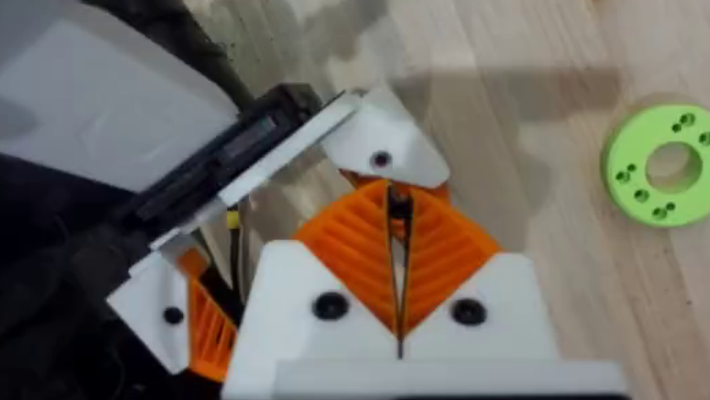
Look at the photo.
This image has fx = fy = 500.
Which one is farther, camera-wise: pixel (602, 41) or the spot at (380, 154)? pixel (602, 41)
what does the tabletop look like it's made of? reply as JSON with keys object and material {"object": "tabletop", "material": "wood or wood-look laminate"}
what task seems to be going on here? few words Unclear, possibly handling the green ring
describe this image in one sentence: A gripper with ribbed orange fingers on white mounts is closed above a light wood-grain surface, with another similar orange and white gripper at the left and a green ring with small holes at the right.
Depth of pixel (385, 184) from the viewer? 18.3 cm
